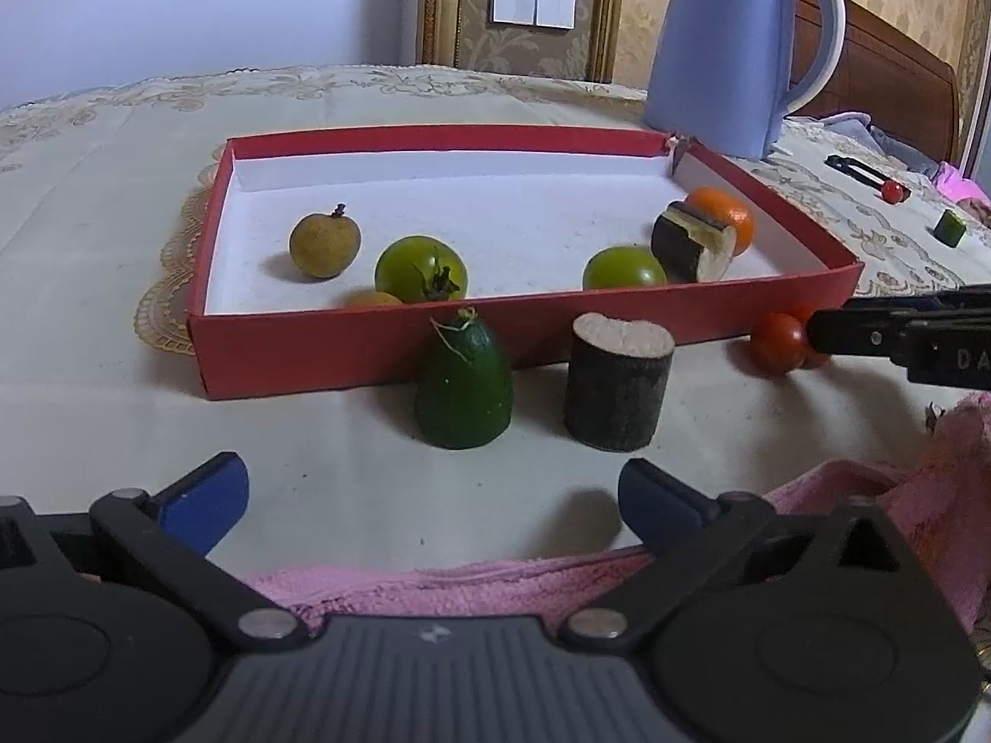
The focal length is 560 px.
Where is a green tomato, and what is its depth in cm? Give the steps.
Position in the image: (417, 269)
Endpoints: (375, 272), (463, 265)
Size in the image = sqrt((463 - 375)^2 + (272 - 265)^2) = 88 px
Real size ≈ 3.1 cm
Depth = focal length * real size / size in the image = 560 * 3.1 / 88 = 19.7 cm
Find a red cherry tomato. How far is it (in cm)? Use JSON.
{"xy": [778, 337], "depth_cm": 19.8}
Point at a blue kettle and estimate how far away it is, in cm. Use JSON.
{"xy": [719, 88], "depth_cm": 45.6}
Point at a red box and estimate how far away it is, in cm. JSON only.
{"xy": [250, 354], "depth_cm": 16.7}
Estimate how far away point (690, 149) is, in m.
0.36
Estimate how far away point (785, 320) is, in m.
0.20
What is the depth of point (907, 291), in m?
0.28
